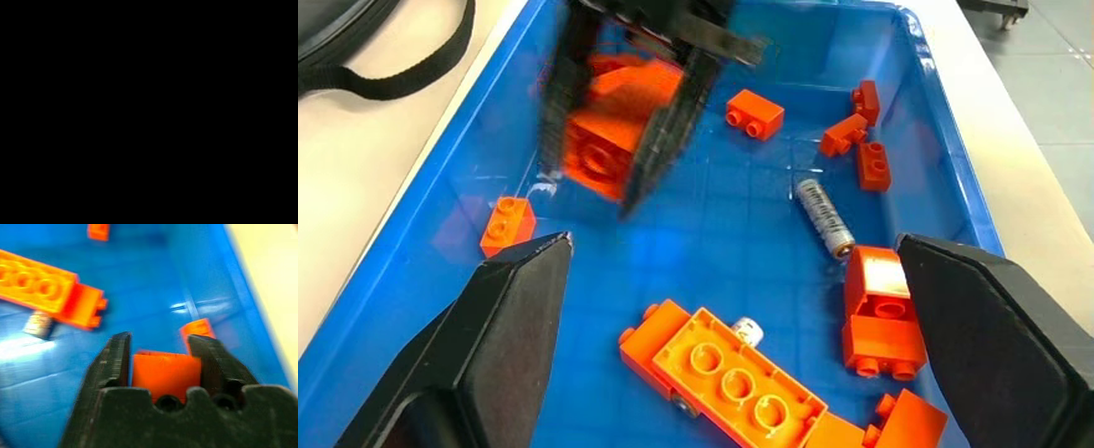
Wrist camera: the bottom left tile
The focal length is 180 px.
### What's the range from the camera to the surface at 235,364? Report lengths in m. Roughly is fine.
The distance between the lens and the surface at 235,364 is 0.07 m.

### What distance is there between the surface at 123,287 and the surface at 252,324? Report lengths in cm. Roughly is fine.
The direct distance between the surface at 123,287 and the surface at 252,324 works out to 11 cm.

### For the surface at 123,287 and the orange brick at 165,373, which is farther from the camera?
Between the orange brick at 165,373 and the surface at 123,287, the one that lies farther from the camera is the surface at 123,287.

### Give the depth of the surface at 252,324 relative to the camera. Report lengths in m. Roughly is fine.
The depth of the surface at 252,324 is 0.11 m.

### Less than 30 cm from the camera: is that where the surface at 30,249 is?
yep

